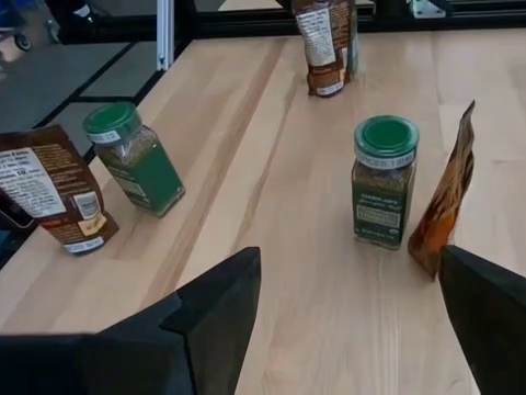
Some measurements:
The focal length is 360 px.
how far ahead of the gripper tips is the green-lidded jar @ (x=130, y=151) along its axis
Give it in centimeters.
20.4 centimeters
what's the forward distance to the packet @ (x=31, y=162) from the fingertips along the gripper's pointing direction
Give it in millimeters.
181 millimeters
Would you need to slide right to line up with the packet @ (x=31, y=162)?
Nope
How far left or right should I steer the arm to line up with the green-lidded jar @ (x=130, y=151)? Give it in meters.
Left by 0.171 meters
